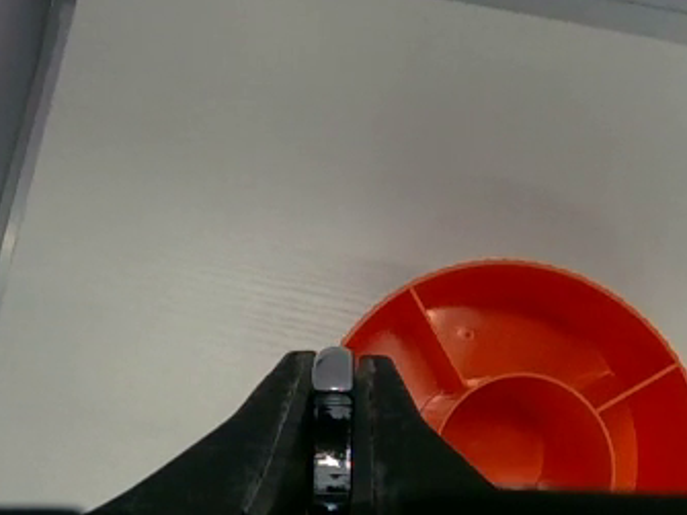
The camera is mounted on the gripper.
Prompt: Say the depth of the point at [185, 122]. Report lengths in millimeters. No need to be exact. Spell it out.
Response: Four hundred ten millimetres

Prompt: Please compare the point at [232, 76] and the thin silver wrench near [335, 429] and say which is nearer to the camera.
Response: The thin silver wrench near [335, 429]

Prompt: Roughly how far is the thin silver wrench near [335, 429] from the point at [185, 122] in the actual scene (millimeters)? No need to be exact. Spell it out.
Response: Three hundred fourteen millimetres

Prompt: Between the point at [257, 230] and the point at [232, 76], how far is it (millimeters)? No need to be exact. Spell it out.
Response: Eighty-two millimetres

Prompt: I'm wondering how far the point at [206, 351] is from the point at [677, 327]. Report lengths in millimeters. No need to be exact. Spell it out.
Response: Two hundred thirty-one millimetres

